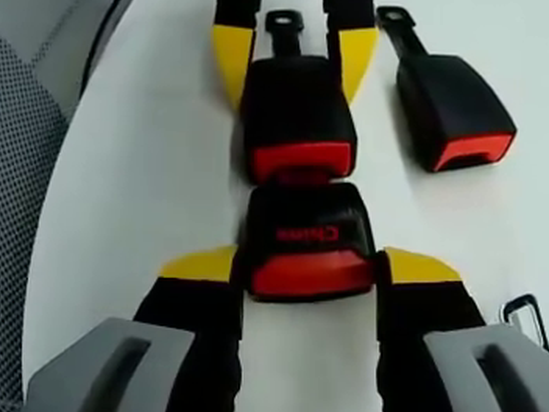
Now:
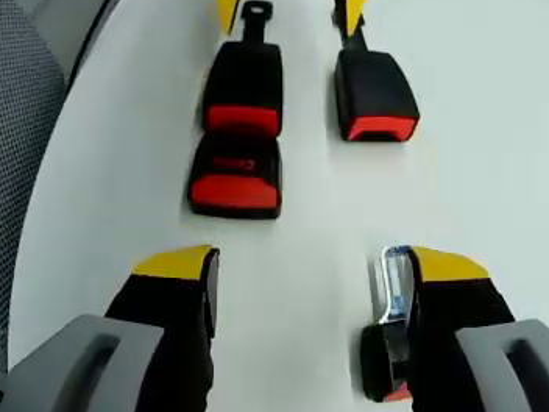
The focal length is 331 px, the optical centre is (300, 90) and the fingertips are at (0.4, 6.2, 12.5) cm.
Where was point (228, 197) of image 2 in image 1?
[304, 279]
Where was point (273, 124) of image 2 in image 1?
[342, 162]
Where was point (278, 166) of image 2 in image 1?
[367, 224]
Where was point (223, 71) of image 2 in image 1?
[260, 98]
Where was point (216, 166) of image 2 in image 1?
[282, 242]
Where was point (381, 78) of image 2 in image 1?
[462, 90]
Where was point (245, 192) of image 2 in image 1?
[330, 271]
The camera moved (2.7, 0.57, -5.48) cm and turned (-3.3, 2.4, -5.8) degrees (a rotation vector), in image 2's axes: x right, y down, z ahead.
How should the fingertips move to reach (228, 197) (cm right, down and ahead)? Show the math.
Same point in image 1: (304, 279)
Lens distortion: too large to triangulate
Estimated depth ≈ 16.4 cm
Right of the camera ≈ -3.8 cm
Down from the camera ≈ 5.6 cm
Offset = (right, down, depth) - fingertips = (-3.8, 5.6, 16.4) - (0.4, 6.2, 12.5) = (-4.2, -0.6, 3.9) cm
Is that point where the fingertips would close? no
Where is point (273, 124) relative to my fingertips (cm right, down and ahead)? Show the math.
Same point in image 1: (342, 162)
Lens distortion: small
With the camera's turn undone = (342, 162) rotated by (3.3, -2.4, 5.8) degrees = (321, 145)
Shift in x = 321 - 273 = 48 px
Pixels from centre = 321 - 300 = 21 px
Depth = (focal length × move right - pixels from centre × move ahead) / shift = (331 × 2.7 - 21 × (-5.48)) / 48 = (893.7 - (-115.08)) / 48 = 1008.78 / 48 = 21.0 cm
Right of the camera = (x - centre x) × depth / focal length = (273 - 300) × 21.0 / 331 = -1.7 cm
Down from the camera = (y - centre y) × depth / focal length = (124 - 90) × 21.0 / 331 = 2.2 cm
Offset = (right, down, depth) - fingertips = (-1.7, 2.2, 21.0) - (0.4, 6.2, 12.5) = (-2.1, -4.0, 8.5) cm
Is that point where the fingertips would close? no
